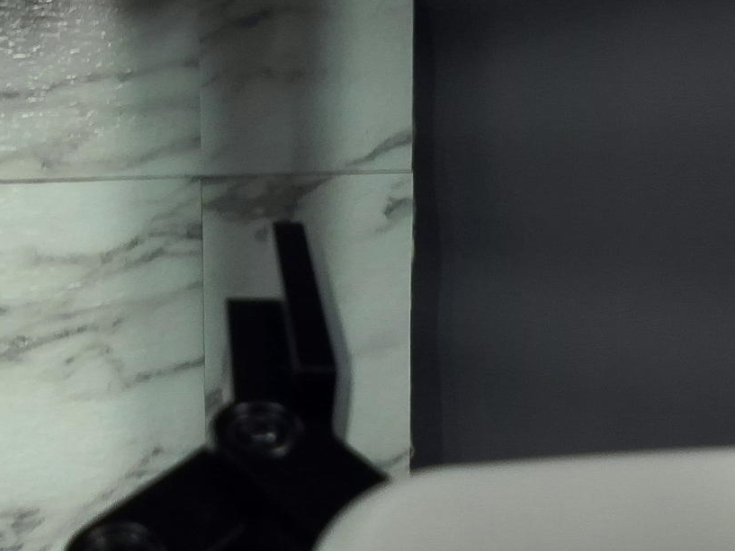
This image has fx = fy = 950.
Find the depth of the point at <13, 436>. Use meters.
0.462 m or so.
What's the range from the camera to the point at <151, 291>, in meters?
I'd say 0.507 m.
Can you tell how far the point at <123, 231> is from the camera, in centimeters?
It's 49.2 cm away.
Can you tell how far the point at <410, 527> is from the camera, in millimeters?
Looks like 75 mm.
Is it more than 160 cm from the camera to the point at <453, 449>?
No
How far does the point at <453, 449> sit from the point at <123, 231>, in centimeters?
Best guess: 30.6 cm.
